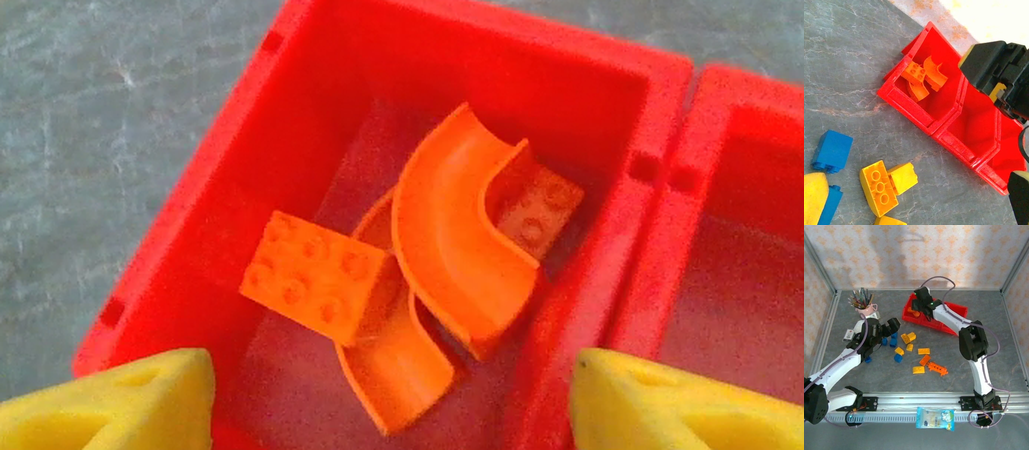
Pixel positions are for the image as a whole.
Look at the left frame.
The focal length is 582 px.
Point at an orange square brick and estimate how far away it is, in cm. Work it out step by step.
Position in the image: (314, 274)
Endpoints: (294, 320), (332, 232)
Size in the image = sqrt((332 - 294)^2 + (320 - 232)^2) = 96 px
Actual size ≈ 3.1 cm
Distance from the camera = focal length * actual size / size in the image = 582 * 3.1 / 96 = 18.8 cm
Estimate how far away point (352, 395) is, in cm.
20.9
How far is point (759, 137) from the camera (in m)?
0.152
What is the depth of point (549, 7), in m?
0.257
